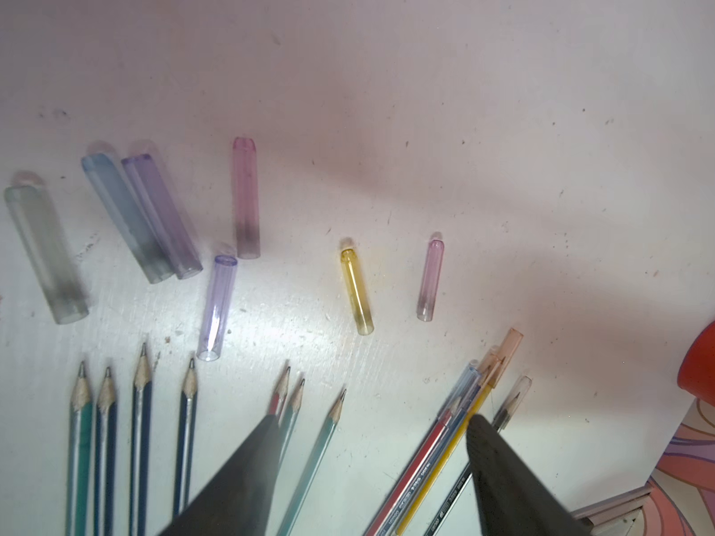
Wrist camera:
what depth is the spot at x=83, y=299 at
=> About 12.7 cm.
Is the spot at x=599, y=446 nearer the camera than the spot at x=481, y=358, or is it the reverse?
=> The spot at x=481, y=358.
From this vantage point, how far off is the spot at x=706, y=240?
=> About 30.5 cm.
What's the z-distance of the spot at x=75, y=414 from the camera?
=> About 13.8 cm.
please estimate depth for the spot at x=524, y=253
=> About 20.9 cm.
